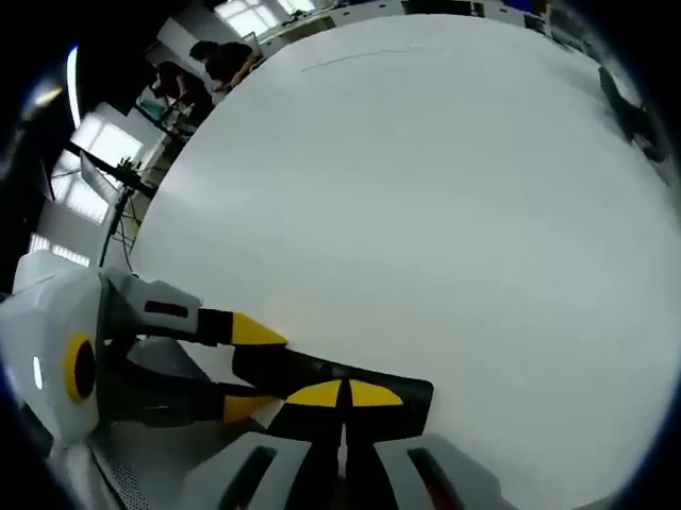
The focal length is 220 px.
**what is distance of the spot at (158, 193) to the camera
[centimetres] Digits only.**
48.7

**closer one? the spot at (450, 434) / the spot at (211, 167)**
spot at (450, 434)

**From this vantage point, how far off is the spot at (516, 158)? [centimetres] Digits only.**
12.9

**Please tell me the depth of the spot at (320, 213) as seen from the camera. [centimetres] Digits only.**
18.7

**Which object, the spot at (177, 304) or the spot at (310, 285), has more distance to the camera?**
spot at (310, 285)

**What's the 3D distance the spot at (450, 434) to the spot at (158, 193)? [centimetres] Digits only.**
82.0

